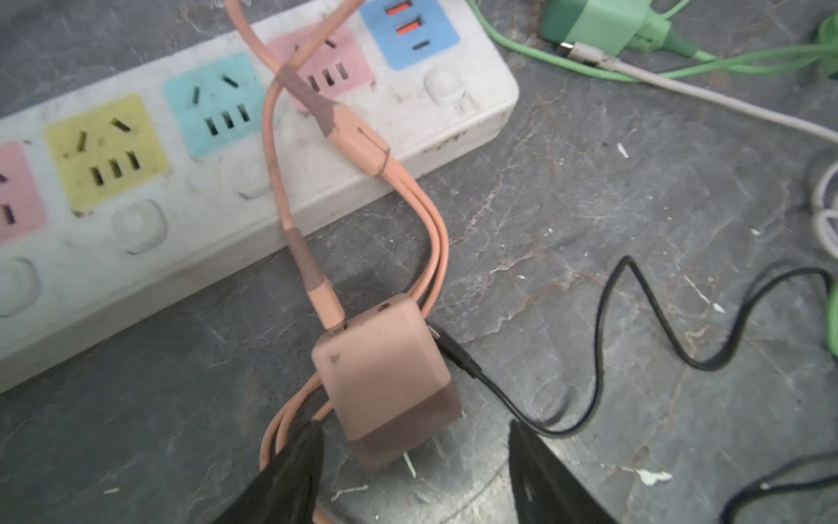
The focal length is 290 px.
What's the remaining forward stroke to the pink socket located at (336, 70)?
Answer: 3.1 in
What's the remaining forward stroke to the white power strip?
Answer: 1.1 in
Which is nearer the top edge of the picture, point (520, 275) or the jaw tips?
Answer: point (520, 275)
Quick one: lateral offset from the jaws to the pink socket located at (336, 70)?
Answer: 1.3 in left
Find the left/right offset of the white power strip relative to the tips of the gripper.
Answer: 4.1 in left
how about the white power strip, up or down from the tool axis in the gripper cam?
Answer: up
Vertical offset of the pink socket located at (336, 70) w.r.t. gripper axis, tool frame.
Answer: 4.0 in up
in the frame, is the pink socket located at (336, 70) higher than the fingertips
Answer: yes
